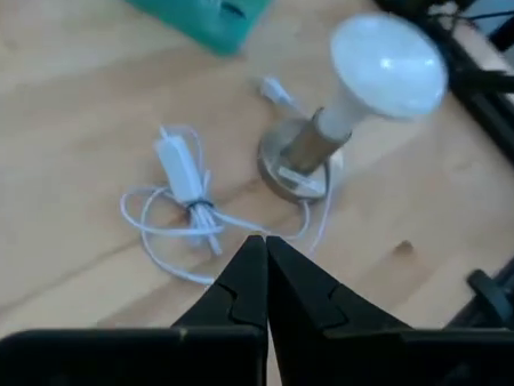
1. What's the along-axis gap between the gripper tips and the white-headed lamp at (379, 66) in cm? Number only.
17.9
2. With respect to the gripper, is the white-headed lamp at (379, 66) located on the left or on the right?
right
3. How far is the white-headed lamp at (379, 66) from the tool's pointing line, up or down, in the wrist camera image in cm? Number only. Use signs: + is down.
-4.4
